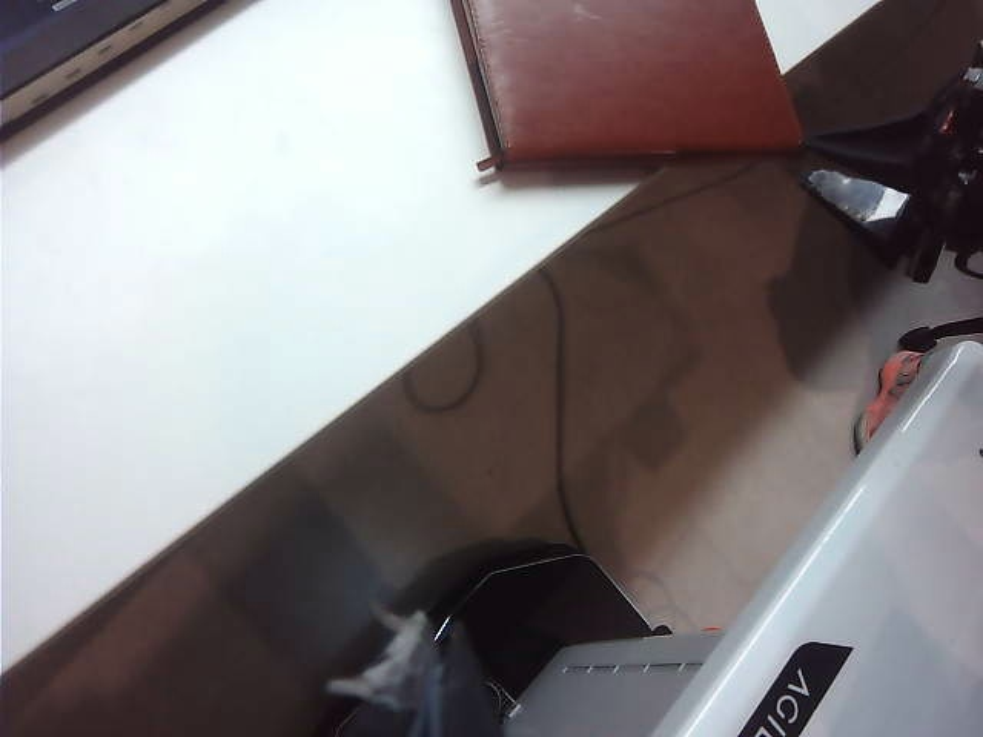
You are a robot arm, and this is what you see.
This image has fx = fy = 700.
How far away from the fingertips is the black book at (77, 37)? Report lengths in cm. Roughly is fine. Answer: It measures 34 centimetres.
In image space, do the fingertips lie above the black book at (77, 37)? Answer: No.
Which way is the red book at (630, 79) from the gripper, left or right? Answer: Looks like right.
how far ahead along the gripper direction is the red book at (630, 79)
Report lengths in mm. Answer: Roughly 391 millimetres.
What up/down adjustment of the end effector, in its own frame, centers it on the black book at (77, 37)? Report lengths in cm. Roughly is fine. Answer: Move 6 centimetres up.
